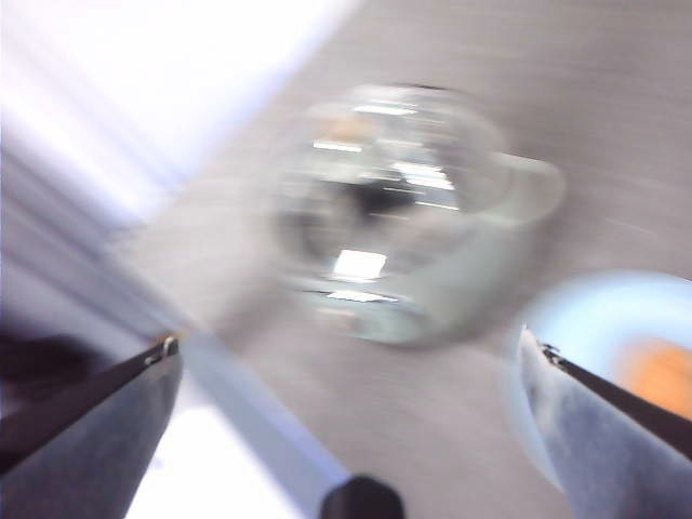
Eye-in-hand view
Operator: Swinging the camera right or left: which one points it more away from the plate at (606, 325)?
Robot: left
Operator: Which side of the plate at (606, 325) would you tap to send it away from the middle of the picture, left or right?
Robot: left
